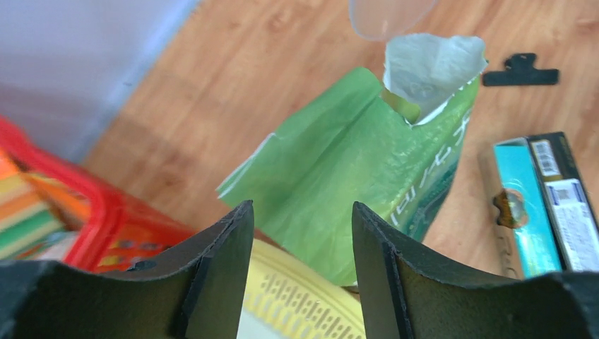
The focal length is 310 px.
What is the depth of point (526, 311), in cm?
3.8
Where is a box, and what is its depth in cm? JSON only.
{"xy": [542, 210], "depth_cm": 35.4}
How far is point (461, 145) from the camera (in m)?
0.270
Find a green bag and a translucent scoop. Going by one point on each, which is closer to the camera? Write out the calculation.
Green bag: pixel (350, 152), depth ≈ 20.4 cm
Translucent scoop: pixel (383, 18), depth ≈ 47.4 cm
Comparison: 20.4 < 47.4
Answer: green bag
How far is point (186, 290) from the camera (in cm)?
6.5
